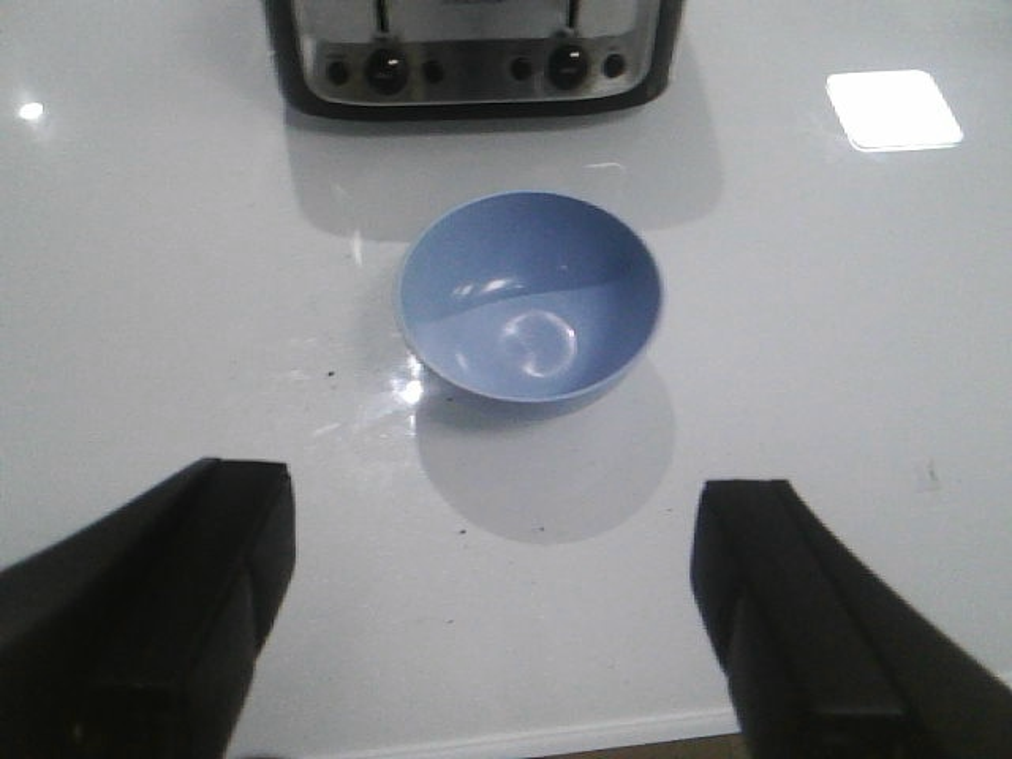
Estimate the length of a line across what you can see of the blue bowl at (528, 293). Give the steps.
Actual span ≈ 13.1 cm
Opposite edges: (397, 297), (660, 297)
Span in the image = 660 − 397 = 263 px
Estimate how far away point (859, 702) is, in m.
0.070
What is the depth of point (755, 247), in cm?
47.5
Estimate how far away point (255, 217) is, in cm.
49.1
